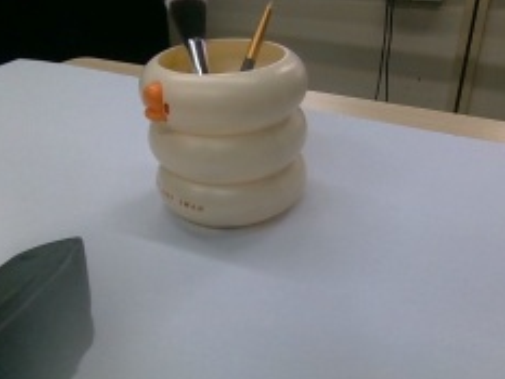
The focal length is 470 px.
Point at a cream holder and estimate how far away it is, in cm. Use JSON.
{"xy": [226, 128], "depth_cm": 26.2}
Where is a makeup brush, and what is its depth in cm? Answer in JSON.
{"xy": [185, 1], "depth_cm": 29.7}
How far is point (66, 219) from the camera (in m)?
0.322
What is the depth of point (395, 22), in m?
1.392
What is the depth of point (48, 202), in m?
0.340
